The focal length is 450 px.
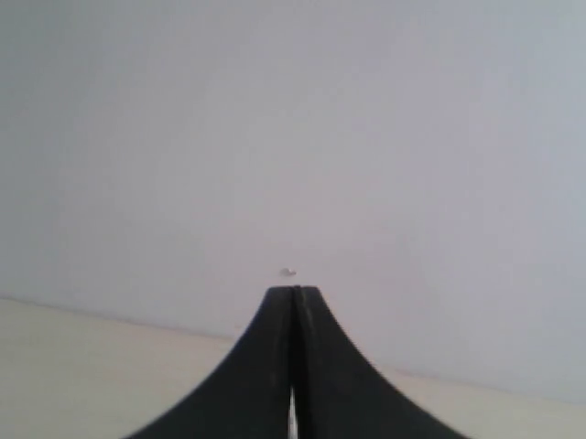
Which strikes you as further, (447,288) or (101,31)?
(447,288)

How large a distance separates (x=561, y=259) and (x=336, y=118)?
46.8 cm

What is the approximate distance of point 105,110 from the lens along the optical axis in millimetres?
638

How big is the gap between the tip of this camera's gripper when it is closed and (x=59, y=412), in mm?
459

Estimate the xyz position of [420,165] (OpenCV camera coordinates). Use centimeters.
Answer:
(20.7, -5.3, 72.0)

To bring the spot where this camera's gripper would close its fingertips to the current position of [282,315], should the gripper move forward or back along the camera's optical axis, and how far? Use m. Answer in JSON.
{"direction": "back", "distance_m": 0.022}

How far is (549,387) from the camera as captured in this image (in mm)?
831

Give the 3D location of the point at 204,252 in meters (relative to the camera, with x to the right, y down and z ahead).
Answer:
(-0.134, 0.083, 0.697)

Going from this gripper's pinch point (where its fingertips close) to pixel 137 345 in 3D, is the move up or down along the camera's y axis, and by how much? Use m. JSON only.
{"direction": "down", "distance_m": 0.173}

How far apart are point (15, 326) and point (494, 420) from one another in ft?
2.288

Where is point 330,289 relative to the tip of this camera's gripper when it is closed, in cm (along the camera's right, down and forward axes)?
(6.4, 11.6, 61.9)

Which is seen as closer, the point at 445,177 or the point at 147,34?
the point at 147,34

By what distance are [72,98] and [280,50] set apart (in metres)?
0.298

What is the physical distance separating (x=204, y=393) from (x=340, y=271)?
67.7cm

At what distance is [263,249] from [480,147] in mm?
383

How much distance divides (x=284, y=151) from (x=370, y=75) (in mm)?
172

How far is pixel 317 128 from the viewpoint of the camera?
685 mm

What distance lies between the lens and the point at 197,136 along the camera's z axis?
0.662 metres

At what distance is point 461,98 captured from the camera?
70.6 cm

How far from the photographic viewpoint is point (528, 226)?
0.765m

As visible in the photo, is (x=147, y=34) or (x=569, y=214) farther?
(x=569, y=214)

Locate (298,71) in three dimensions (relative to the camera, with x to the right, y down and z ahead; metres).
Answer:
(0.012, -0.188, 0.664)

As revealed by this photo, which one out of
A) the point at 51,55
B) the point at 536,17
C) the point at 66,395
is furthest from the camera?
the point at 536,17

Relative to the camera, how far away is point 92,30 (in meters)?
0.616

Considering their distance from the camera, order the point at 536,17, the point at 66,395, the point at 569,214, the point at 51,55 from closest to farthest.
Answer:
the point at 66,395 → the point at 51,55 → the point at 536,17 → the point at 569,214

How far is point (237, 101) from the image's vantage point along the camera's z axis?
0.660 meters

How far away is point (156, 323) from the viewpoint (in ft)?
2.317
